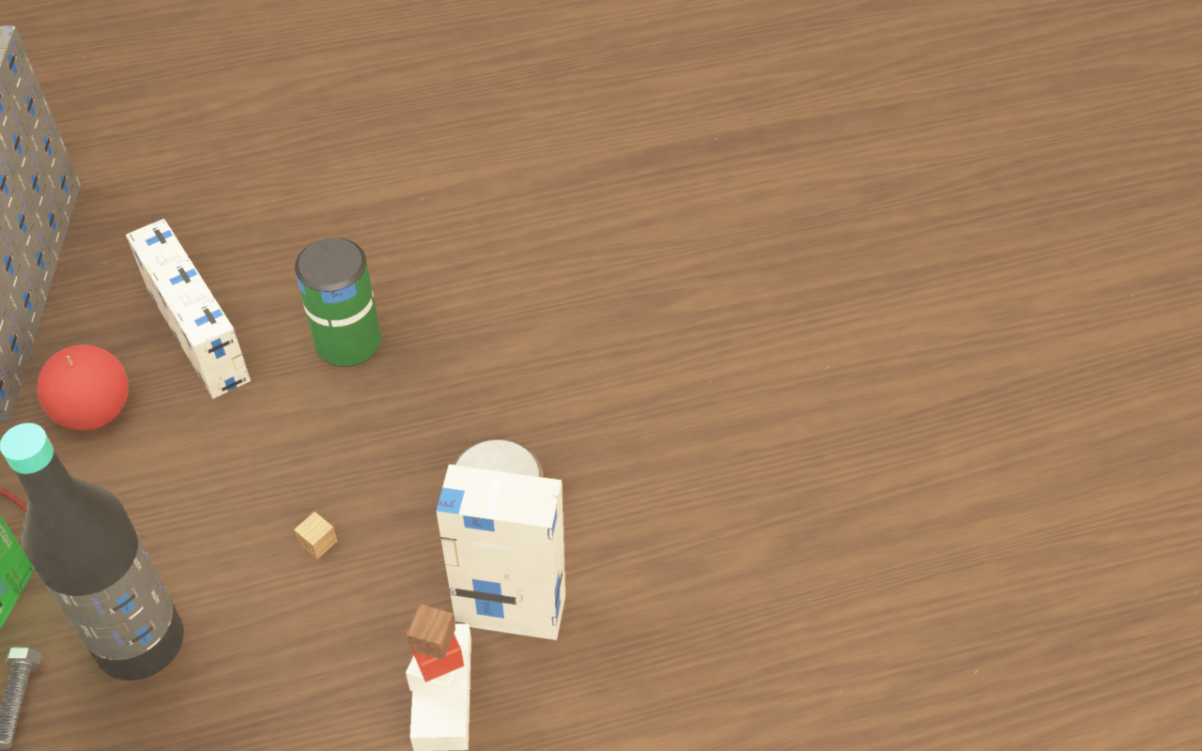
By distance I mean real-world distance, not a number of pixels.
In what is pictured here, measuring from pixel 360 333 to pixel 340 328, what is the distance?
0.024 metres

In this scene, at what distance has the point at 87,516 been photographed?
100.3 centimetres

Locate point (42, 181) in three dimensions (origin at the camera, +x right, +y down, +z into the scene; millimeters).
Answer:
(-565, -196, 1401)

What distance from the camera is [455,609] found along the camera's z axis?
1169 mm

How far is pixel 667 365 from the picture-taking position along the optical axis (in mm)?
1363

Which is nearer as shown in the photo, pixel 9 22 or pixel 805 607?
pixel 805 607

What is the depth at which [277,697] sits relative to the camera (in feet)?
3.781

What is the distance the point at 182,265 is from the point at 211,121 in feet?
0.996

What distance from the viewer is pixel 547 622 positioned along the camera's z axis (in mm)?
1161

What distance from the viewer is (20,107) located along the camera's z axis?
134.6 centimetres

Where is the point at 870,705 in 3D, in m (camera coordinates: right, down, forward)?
(0.224, 0.274, 1.151)

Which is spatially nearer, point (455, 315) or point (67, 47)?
point (455, 315)

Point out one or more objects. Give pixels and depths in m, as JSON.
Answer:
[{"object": "block", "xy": [315, 535], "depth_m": 1.217}, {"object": "box", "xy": [503, 550], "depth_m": 1.074}]

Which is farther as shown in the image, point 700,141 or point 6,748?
point 700,141

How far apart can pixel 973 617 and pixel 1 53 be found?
1.035m

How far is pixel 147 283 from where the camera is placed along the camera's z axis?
1385mm

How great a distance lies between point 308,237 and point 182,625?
45.5cm

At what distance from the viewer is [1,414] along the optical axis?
130.9 centimetres
